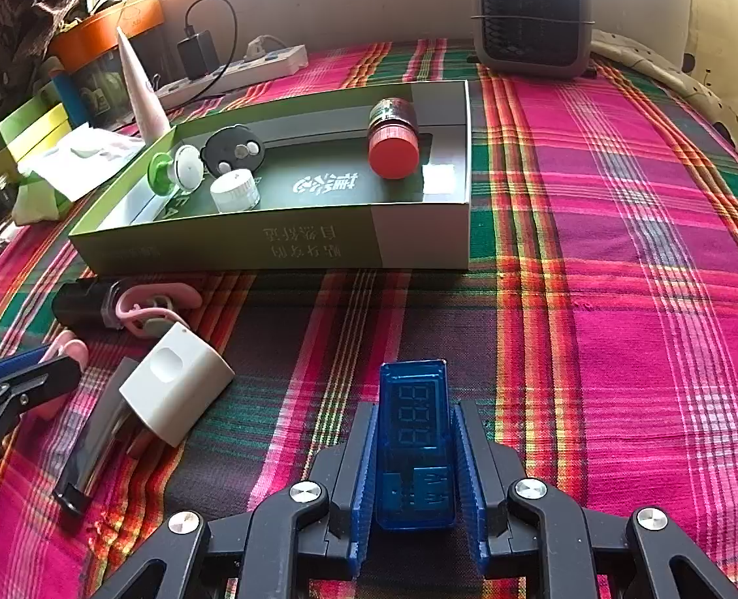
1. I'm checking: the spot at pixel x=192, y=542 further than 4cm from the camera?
Yes
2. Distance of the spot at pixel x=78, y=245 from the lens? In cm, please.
About 20.7cm
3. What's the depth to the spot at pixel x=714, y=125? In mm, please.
About 286mm
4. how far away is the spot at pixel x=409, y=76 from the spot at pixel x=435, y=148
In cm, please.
About 17.0cm
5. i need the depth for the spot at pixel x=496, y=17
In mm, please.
About 300mm
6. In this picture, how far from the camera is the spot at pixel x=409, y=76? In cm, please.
About 35.5cm
